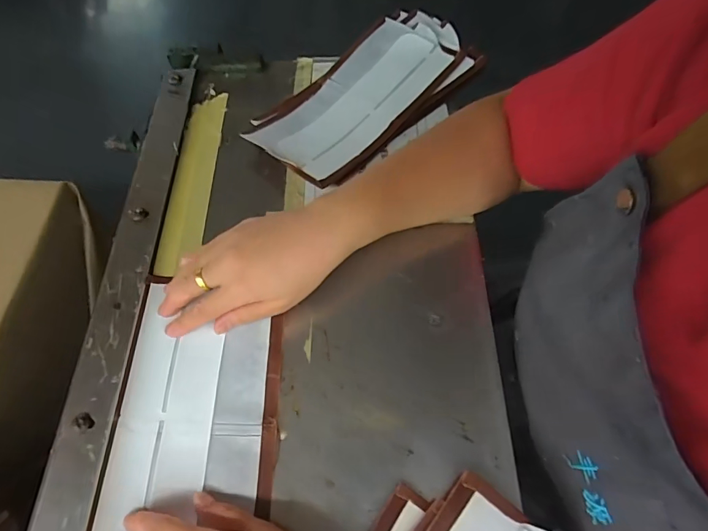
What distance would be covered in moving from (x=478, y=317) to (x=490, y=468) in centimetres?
11.1

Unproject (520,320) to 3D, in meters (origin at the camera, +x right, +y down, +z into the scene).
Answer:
(0.122, 0.042, 0.340)

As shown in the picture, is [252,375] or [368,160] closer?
[252,375]

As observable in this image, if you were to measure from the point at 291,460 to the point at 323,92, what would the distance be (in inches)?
13.95

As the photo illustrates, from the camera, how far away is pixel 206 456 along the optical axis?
29.6 centimetres

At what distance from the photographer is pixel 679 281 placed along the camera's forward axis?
23.1cm

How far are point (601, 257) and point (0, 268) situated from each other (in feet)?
2.092

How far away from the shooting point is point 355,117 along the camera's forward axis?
44.5 cm

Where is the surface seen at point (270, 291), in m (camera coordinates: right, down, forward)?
(-0.062, 0.019, 0.319)

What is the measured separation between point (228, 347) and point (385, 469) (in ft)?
0.475

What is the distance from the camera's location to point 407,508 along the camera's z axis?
0.285 m

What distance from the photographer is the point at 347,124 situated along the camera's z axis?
43.7cm

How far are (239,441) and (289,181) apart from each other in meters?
0.233

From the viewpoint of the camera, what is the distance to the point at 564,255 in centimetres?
29.4

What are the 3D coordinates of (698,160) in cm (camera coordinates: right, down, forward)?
(16.2, -4.9, 22.7)

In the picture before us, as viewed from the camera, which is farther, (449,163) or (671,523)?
(449,163)

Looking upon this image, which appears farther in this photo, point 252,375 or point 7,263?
point 7,263

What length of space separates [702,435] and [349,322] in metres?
0.215

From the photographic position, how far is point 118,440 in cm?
30.0

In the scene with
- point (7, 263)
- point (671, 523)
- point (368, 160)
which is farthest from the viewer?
point (7, 263)

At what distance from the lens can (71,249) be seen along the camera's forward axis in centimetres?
58.6

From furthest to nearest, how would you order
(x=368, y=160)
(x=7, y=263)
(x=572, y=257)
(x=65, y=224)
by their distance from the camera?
(x=65, y=224), (x=7, y=263), (x=368, y=160), (x=572, y=257)

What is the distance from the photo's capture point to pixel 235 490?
0.288 m
